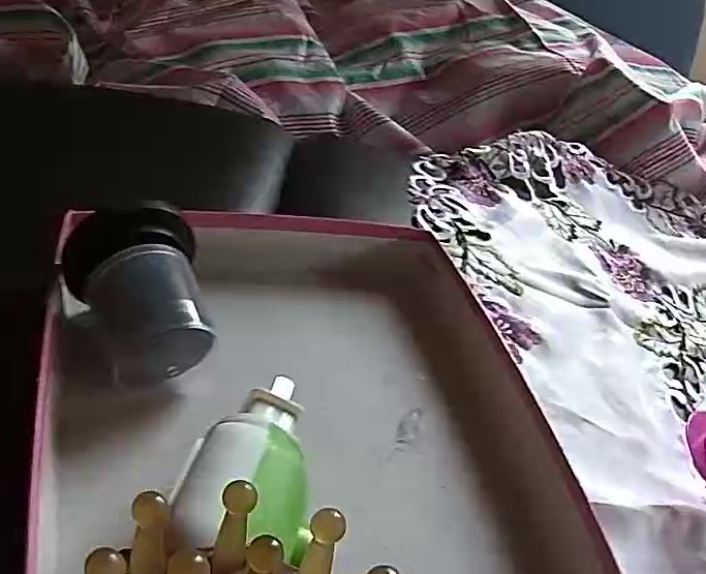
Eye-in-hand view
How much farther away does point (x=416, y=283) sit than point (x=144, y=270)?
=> Depth difference is 10.7 centimeters.
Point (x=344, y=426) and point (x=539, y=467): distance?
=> It comes to 8.0 centimeters.
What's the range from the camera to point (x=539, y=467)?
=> I'd say 23.9 centimeters.
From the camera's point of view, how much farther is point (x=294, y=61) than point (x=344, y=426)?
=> 39.2 centimeters farther.
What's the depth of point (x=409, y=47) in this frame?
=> Looks like 71.9 centimeters.
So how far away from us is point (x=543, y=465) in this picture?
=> I'd estimate 23.8 centimeters.
